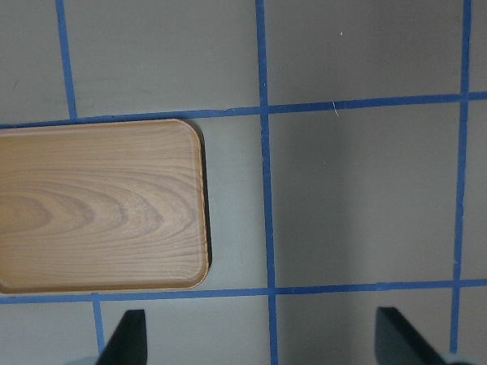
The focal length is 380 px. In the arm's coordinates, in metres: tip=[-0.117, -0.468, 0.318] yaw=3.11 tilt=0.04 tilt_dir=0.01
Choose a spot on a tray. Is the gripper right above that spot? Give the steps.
Tray: at (84, 207)
Going straight down, the gripper lands at: (250, 197)
Error right in the image: about -0.220 m
Error up in the image: about -0.011 m
Image right, in the arm's axes = (cos(yaw), sin(yaw)) = (cos(3.11), sin(3.11)) = (-1.000, 0.032)
Image up, in the arm's axes = (-sin(yaw), cos(yaw)) = (-0.032, -1.000)
Move = error right * image right + error up * image up = -0.220 * (-1.000, 0.032) + (-0.011) * (-0.032, -1.000) = (0.220, 0.004) m
Goal = tip + move = (-0.117, -0.468) + (0.220, 0.004) = (0.103, -0.464) m
Distance to move = sqrt(0.220^2 + 0.004^2) = 0.220 m
Lined up (within 0.02 m)? 0.220 >= 0.02, so no
